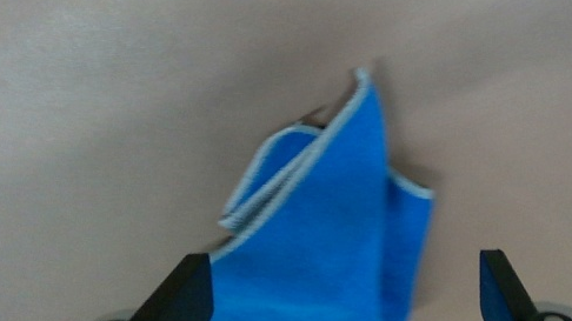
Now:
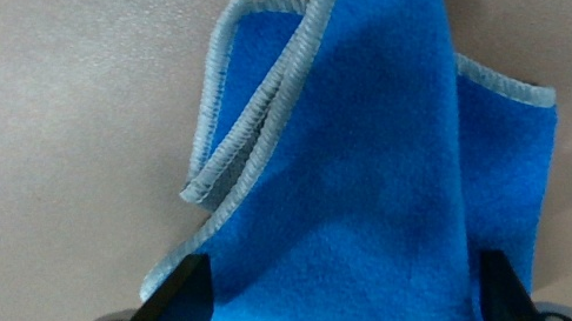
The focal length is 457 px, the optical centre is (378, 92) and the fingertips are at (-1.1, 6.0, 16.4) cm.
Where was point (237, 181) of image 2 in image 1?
[256, 218]
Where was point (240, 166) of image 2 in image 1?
[261, 210]
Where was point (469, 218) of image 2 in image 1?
[382, 252]
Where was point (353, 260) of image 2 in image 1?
[320, 265]
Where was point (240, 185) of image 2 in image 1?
[258, 221]
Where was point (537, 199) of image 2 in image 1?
[418, 247]
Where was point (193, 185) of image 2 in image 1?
[229, 217]
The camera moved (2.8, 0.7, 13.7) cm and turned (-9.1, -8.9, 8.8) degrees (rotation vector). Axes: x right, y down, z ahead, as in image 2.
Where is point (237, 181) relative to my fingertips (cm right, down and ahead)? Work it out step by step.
Same point in image 1: (256, 218)
Lens distortion: small
With the camera's turn undone = (256, 218) rotated by (9.1, 8.9, -8.8) degrees = (346, 151)
Shift in x = 346 − 237 = 109 px
Pixels from centre = 346 − 378 = -32 px
Depth = (focal length × move right − pixels from centre × move ahead) / shift = (457 × 2.8 − (-32) × 13.7) / 109 = (1279.6 − (-438.4)) / 109 = 1718 / 109 = 15.8 cm
Right of the camera = (x − centre x) × depth / focal length = (237 − 378) × 15.8 / 457 = -4.9 cm
Down from the camera = (y − centre y) × depth / focal length = (181 − 92) × 15.8 / 457 = 3.1 cm
From the fingertips = (right, down, depth) − fingertips = (-4.9, 3.1, 15.8) − (-1.1, 6.0, 16.4) = (-3.8, -2.9, -0.6) cm
If I closed now, would that point be between the fingertips? no
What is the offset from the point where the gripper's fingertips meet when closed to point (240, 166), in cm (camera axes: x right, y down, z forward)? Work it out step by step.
Same point in image 1: (261, 210)
Lens distortion: small
With the camera's turn undone = (261, 210) rotated by (9.1, 8.9, -8.8) degrees = (349, 143)
Shift in x = 349 − 240 = 109 px
Pixels from centre = 349 − 378 = -29 px
Depth = (focal length × move right − pixels from centre × move ahead) / shift = (457 × 2.8 − (-29) × 13.7) / 109 = (1279.6 − (-397.3)) / 109 = 1676.9 / 109 = 15.4 cm
Right of the camera = (x − centre x) × depth / focal length = (240 − 378) × 15.4 / 457 = -4.7 cm
Down from the camera = (y − centre y) × depth / focal length = (166 − 92) × 15.4 / 457 = 2.5 cm
From the fingertips = (right, down, depth) − fingertips = (-4.7, 2.5, 15.4) − (-1.1, 6.0, 16.4) = (-3.6, -3.5, -1.0) cm
If I closed now, would that point be between the fingertips? no
